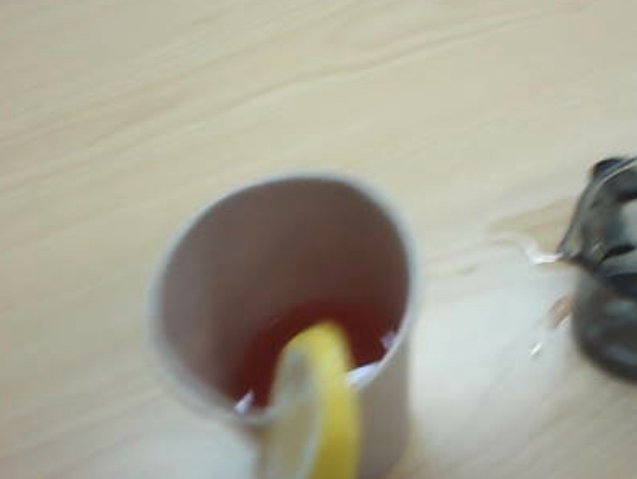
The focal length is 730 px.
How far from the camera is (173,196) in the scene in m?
0.350

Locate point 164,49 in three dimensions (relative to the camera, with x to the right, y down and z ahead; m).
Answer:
(-0.086, -0.106, 0.419)

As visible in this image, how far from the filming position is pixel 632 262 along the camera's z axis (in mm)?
265

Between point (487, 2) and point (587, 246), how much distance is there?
212 mm

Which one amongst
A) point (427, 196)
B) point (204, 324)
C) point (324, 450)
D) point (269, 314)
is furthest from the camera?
point (427, 196)

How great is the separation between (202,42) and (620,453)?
301 millimetres

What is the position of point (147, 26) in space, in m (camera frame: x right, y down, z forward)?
(-0.098, -0.123, 0.434)

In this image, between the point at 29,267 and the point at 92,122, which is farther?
the point at 92,122

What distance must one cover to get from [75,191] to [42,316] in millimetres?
70

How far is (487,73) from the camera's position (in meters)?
0.360

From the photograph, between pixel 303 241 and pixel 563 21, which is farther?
pixel 563 21

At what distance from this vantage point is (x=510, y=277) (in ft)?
0.949

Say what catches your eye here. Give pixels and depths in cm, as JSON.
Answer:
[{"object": "thin pale-yellow lemon slice", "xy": [311, 426], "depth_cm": 15.7}, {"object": "off-white tapered paper cup", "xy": [291, 308], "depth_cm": 25.4}]

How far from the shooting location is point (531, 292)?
0.284 metres

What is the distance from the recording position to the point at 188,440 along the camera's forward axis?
27.4cm

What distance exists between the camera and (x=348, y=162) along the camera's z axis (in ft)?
1.124

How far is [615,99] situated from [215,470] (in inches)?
9.39

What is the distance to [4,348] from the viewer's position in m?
0.316
